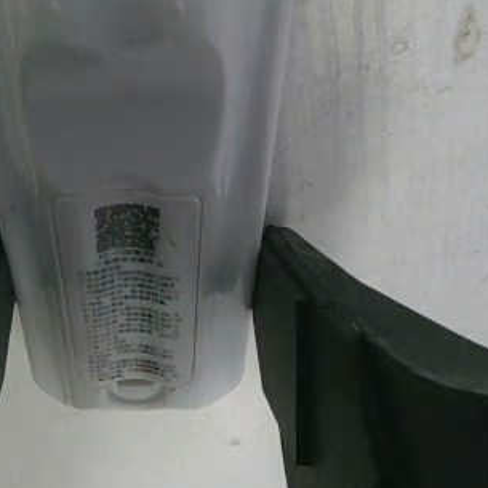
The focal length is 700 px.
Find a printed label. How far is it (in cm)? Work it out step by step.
Location: (128, 234)
Opposite edges: (66, 288), (196, 288)
Size in pixels = 196 - 66 = 130 px
Real size ~ 2.3 cm
Depth = focal length * real size / size in pixels = 700 * 2.3 / 130 = 12.4 cm
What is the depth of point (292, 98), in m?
0.125
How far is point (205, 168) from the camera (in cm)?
10.8
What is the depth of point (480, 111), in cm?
12.7
